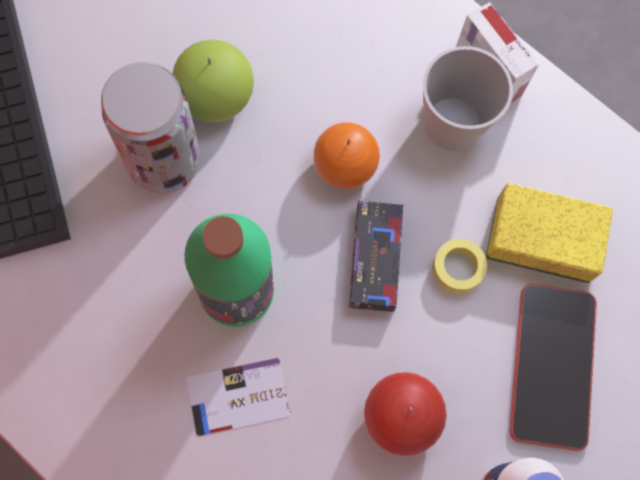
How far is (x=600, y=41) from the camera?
165.9cm

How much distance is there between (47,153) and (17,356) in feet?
0.63

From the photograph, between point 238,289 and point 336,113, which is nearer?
point 238,289

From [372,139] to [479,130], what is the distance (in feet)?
0.32

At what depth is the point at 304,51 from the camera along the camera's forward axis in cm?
93.3

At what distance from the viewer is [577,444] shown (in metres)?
0.82

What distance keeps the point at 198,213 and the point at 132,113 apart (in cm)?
15.3

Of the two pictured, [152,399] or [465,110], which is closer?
[152,399]

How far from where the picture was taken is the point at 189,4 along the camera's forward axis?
0.94 m

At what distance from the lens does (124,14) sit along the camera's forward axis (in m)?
0.94

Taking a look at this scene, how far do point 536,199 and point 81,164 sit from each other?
43.3cm

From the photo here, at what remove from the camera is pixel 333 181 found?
2.816ft

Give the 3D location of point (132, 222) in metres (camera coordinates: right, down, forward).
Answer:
(-0.178, -0.017, 0.877)

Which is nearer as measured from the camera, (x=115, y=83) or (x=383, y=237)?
(x=115, y=83)

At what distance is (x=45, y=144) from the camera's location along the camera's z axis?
0.88 m

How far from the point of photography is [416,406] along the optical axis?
2.530 feet

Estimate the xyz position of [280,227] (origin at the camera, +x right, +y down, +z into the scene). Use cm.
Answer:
(-3.8, -1.2, 88.0)

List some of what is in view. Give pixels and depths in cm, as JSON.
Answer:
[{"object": "bottle", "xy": [231, 269], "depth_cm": 71.4}, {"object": "jar", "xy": [151, 126], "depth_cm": 75.2}]
